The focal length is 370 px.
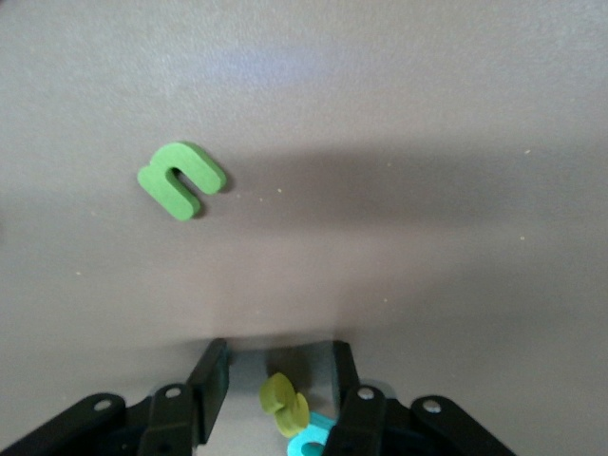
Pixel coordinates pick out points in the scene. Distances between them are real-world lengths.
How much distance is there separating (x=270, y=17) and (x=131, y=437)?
0.450 feet

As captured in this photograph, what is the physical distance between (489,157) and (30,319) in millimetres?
196

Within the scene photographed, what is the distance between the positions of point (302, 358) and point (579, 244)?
0.121 meters

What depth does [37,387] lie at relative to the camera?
16.4 centimetres

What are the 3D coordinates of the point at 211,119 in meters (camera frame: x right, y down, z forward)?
(-0.034, -0.040, 0.132)

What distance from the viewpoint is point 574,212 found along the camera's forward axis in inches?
5.48

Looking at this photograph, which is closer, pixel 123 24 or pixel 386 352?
pixel 123 24

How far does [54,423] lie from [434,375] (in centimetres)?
13.9

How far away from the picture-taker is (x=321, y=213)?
0.461 feet

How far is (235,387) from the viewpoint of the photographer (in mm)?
162

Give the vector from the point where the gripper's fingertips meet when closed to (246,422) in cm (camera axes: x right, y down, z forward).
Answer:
(-1.7, 2.9, 0.4)

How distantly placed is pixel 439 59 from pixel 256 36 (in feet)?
0.208

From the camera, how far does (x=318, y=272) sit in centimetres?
14.7

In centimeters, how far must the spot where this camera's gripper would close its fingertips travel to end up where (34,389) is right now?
11.2

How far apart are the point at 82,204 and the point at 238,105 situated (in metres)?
0.072

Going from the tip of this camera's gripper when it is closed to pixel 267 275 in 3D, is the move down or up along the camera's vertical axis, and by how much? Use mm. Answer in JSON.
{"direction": "up", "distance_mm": 42}

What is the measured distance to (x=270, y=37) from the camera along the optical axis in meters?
0.125

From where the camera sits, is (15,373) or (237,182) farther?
(15,373)

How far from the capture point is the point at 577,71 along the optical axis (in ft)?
0.414

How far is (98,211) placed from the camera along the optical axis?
141 mm

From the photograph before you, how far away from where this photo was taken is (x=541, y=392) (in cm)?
16.1

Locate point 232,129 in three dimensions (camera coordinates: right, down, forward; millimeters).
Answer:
(-27, -36, 133)

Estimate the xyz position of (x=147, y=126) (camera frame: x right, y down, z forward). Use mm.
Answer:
(-58, -37, 133)

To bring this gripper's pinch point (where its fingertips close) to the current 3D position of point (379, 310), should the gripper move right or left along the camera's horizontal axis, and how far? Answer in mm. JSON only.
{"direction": "right", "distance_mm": 41}

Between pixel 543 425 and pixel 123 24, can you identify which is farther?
pixel 543 425
